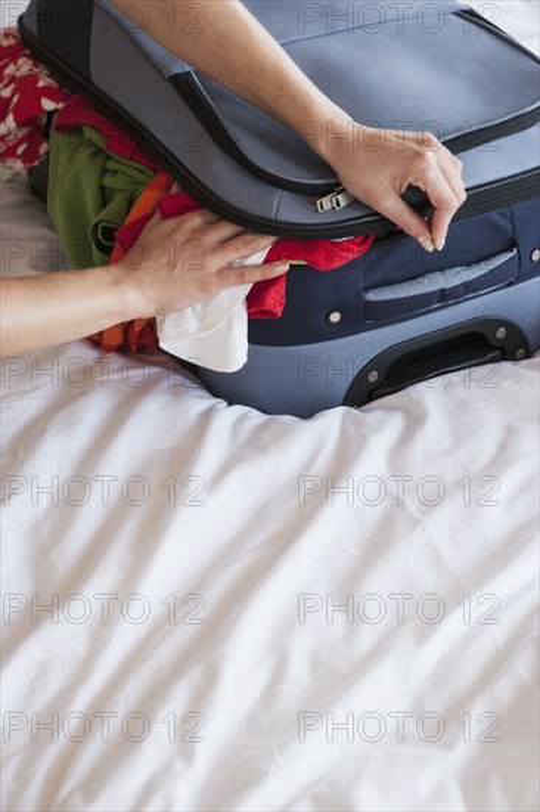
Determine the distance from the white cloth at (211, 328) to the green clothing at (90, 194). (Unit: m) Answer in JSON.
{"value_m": 0.26}

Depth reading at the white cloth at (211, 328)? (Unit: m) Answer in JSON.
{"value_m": 1.94}

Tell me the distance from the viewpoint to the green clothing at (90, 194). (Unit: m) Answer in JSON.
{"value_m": 2.09}

